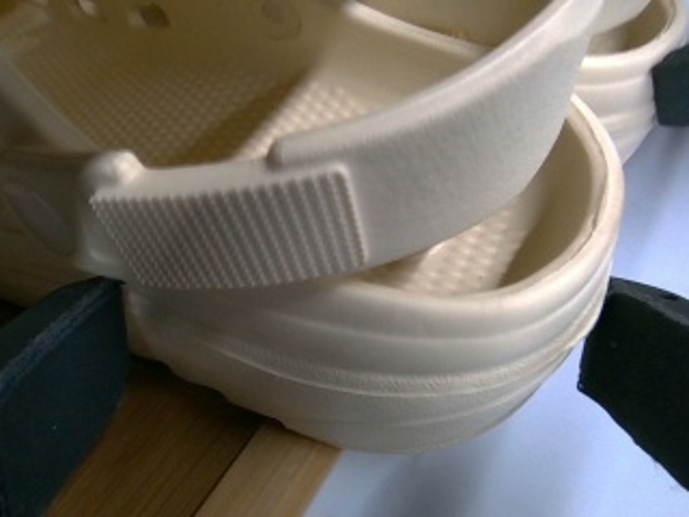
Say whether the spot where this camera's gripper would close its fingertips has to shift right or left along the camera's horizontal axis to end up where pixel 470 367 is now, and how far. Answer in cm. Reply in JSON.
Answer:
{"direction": "right", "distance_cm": 1.8}

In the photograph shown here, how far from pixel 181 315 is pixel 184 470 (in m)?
0.056

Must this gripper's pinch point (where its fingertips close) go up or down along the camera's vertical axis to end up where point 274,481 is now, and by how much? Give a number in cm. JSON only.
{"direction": "down", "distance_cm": 4.6}

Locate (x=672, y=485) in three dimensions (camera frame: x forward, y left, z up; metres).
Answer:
(0.124, -0.084, -0.058)

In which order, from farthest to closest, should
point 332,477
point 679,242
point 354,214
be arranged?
point 679,242 → point 332,477 → point 354,214

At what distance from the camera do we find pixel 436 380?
2.92 inches

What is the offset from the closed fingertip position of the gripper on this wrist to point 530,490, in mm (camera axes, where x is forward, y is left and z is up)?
(7, -45, -51)

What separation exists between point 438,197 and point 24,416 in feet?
0.197

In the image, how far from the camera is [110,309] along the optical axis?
7.5 cm

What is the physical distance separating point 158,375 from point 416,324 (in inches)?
3.31

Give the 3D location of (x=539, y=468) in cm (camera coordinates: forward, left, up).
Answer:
(12.4, -5.0, -5.5)

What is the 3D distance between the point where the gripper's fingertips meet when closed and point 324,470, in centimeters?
4.6

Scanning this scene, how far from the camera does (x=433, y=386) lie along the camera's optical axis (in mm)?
75

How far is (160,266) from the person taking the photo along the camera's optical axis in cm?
6.6

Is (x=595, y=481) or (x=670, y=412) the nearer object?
(x=670, y=412)

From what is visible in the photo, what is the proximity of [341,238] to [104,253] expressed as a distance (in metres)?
0.038

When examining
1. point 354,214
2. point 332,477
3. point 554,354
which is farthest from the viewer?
point 332,477

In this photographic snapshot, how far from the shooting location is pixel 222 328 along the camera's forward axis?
0.077 m

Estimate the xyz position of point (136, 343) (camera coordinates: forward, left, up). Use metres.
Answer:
(0.088, 0.040, -0.016)

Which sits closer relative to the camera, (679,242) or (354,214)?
(354,214)

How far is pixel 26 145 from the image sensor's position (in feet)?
0.222

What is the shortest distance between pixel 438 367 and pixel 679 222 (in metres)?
0.150

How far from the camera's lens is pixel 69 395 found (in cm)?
6.6

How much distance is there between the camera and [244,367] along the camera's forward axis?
0.262ft

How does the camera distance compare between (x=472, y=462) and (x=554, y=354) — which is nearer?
(x=554, y=354)

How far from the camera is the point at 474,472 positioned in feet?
0.401

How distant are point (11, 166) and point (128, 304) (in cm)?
2.8
